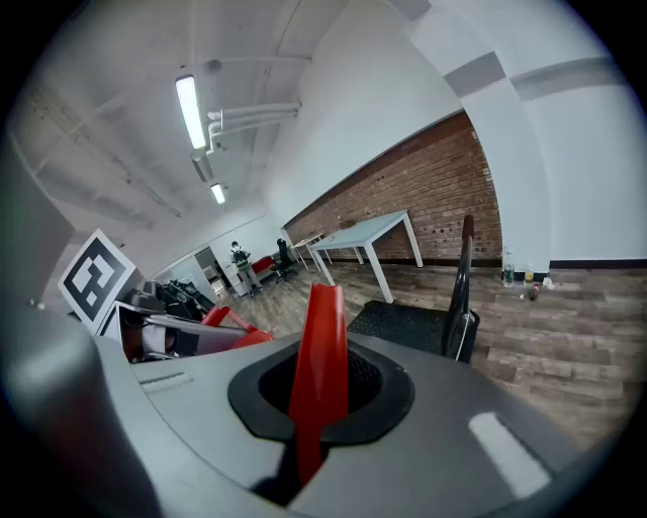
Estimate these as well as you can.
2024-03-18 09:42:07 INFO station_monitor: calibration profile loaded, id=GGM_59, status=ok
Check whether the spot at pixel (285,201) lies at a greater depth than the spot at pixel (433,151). Yes.
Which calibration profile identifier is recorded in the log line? GGM_59
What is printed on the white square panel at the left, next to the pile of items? A black-and-white marker pattern
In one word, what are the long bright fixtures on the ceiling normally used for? Lighting
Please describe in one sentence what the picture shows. A wide-angle view from a grey gripper with a red central part shows a room with a wooden-look floor, a table, chairs, a partly brick wall and ceiling lights.
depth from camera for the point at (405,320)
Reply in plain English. About 0.94 m from the camera.
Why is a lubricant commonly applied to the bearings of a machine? A lubricant reduces friction and wear between the moving parts.
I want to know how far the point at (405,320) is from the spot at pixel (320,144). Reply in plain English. Roughly 2.31 m.
